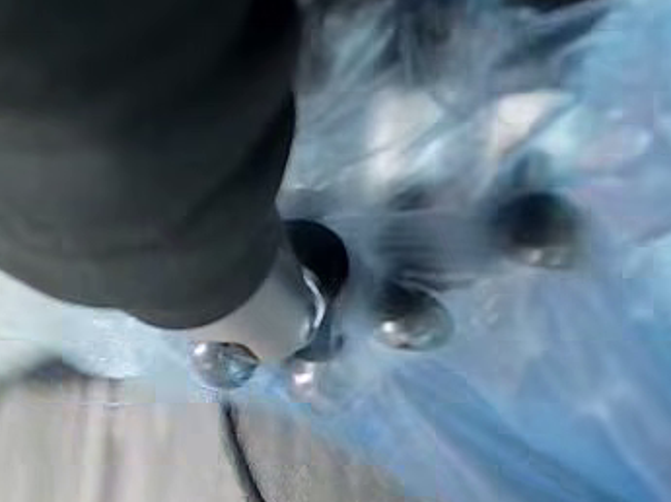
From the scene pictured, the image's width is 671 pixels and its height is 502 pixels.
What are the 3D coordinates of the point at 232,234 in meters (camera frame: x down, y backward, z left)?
(-0.002, -0.071, 0.012)

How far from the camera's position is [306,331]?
108mm

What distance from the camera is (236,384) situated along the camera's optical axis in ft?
0.374

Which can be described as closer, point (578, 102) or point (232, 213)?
point (232, 213)

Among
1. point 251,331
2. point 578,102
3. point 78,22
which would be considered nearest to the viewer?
point 78,22

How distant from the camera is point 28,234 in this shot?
0.203 ft

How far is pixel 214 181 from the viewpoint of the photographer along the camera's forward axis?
0.062 meters

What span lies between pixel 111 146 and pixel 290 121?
24 mm

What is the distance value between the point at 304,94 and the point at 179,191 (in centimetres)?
7.4

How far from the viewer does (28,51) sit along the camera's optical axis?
43 millimetres

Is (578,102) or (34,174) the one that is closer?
(34,174)

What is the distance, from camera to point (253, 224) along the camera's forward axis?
0.073 meters

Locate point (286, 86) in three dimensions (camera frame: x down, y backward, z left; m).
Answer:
(-0.016, -0.065, 0.005)

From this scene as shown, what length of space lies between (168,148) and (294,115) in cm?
2.0

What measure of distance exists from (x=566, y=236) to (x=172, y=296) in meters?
0.093

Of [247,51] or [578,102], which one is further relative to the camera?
[578,102]

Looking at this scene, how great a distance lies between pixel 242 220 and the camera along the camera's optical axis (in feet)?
0.231

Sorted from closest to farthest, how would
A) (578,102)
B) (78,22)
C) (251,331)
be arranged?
(78,22) → (251,331) → (578,102)

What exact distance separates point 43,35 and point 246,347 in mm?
68

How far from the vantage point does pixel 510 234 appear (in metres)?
0.134

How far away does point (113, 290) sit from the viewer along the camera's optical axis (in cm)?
7.3

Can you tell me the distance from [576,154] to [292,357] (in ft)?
0.245

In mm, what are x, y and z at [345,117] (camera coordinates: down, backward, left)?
(-27, -131, -2)
